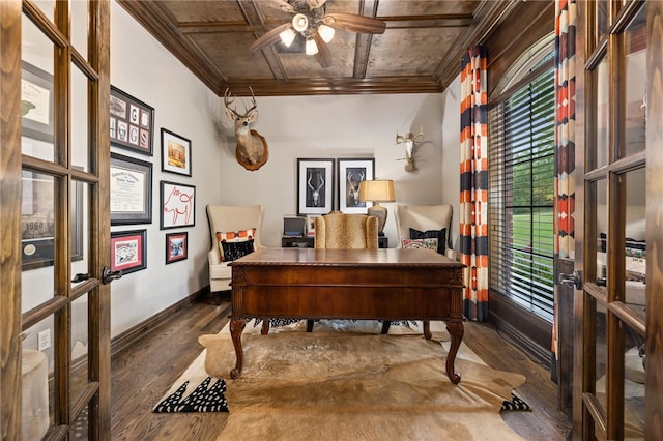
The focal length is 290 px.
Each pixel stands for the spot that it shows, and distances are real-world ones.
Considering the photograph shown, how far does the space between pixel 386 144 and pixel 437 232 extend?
5.07ft

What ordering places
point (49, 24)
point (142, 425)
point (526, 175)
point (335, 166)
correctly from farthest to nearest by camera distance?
point (335, 166), point (526, 175), point (142, 425), point (49, 24)

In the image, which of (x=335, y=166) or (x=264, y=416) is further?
(x=335, y=166)

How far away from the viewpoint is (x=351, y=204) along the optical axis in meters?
4.36

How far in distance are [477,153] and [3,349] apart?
3.33m

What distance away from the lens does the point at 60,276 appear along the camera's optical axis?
82 centimetres

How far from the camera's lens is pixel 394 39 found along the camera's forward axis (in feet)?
10.6

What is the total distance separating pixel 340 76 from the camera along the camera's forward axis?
161 inches

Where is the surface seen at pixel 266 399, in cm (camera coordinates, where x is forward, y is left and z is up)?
(171, 38, -104)

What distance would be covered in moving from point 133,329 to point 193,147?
6.99ft

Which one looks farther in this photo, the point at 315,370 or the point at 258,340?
the point at 258,340

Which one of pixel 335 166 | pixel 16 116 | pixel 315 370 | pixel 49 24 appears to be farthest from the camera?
pixel 335 166

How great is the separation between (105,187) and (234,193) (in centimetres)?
340

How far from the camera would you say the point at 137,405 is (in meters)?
1.67

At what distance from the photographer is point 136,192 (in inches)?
102

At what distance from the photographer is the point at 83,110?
38.7 inches

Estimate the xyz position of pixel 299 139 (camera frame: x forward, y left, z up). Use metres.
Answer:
(4.39, 0.47, 1.22)

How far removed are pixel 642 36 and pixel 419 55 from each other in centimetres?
331

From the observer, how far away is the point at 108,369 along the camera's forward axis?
1066mm

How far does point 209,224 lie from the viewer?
397cm

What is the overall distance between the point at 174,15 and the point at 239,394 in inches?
130

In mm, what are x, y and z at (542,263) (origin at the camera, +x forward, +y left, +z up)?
(2266, -1626, -332)

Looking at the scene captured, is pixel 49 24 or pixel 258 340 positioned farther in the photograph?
pixel 258 340
